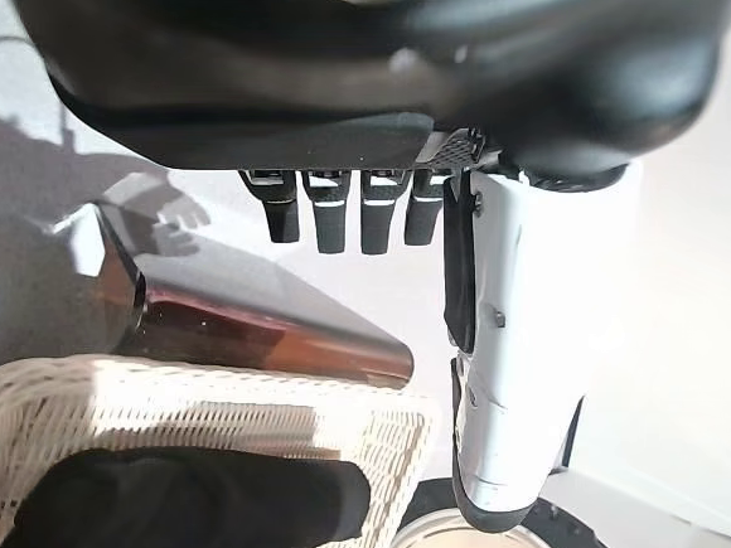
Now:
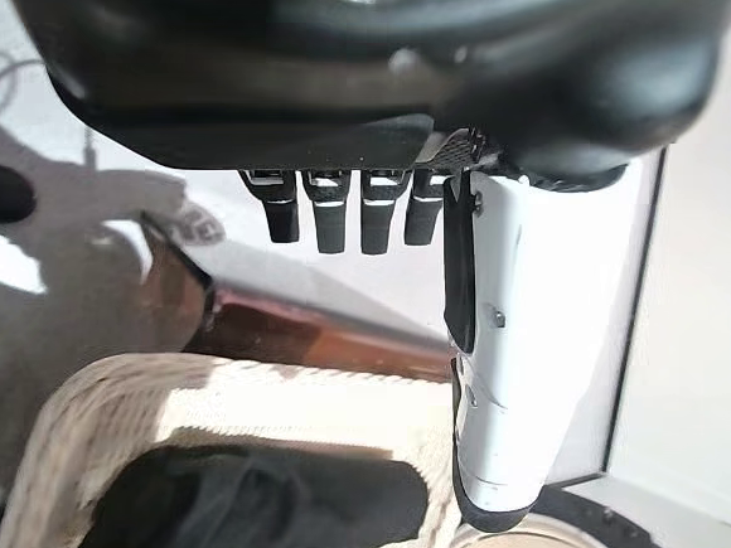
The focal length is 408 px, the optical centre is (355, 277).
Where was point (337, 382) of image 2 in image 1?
[273, 385]
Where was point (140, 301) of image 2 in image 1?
[93, 293]
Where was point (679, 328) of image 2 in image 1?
[638, 330]
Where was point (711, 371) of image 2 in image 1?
[665, 371]
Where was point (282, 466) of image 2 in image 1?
[218, 468]
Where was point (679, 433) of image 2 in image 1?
[634, 431]
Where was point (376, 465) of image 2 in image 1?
[319, 465]
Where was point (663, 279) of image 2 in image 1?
[625, 282]
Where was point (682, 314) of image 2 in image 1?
[641, 316]
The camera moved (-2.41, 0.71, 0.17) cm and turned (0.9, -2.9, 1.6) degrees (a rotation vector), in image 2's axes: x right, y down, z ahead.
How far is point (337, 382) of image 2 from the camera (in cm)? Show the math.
Match in image 1: (273, 385)
Lens distortion: small
With the camera's turn undone = (273, 385) rotated by (-0.9, 2.9, -1.6) degrees = (297, 393)
Parallax in x = 297 - 337 = -40 px
Pixels from centre = 297 - 355 = -58 px
Depth = (focal length · move right - pixels from centre · move ahead) / parallax = (408 · (-2.41) - (-58) · 0.17) / (-40) = (-983.28 - (-9.86)) / (-40) = -973.42 / (-40) = 24.3 cm
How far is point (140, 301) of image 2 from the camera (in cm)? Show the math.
Match in image 1: (93, 293)
Lens distortion: small
With the camera's turn undone = (93, 293) rotated by (-0.9, 2.9, -1.6) degrees = (122, 306)
Parallax in x = 122 - 140 = -18 px
Pixels from centre = 122 - 355 = -233 px
Depth = (focal length · move right - pixels from centre · move ahead) / parallax = (408 · (-2.41) - (-233) · 0.17) / (-18) = (-983.28 - (-39.61)) / (-18) = -943.67 / (-18) = 52.4 cm
